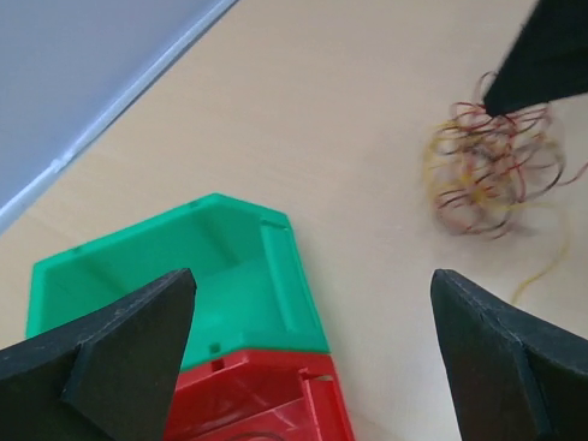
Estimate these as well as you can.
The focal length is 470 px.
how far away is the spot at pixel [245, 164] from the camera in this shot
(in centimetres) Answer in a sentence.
The depth of the spot at pixel [245, 164] is 46.0 centimetres.
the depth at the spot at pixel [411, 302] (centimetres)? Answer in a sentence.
The distance from the camera to the spot at pixel [411, 302] is 33.2 centimetres.
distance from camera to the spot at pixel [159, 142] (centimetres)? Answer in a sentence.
The distance from the camera to the spot at pixel [159, 142] is 51.6 centimetres.
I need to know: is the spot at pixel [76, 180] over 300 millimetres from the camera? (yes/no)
yes
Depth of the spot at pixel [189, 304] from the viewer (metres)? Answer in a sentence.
The distance from the camera to the spot at pixel [189, 304] is 0.151 metres.
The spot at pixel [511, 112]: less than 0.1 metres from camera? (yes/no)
no
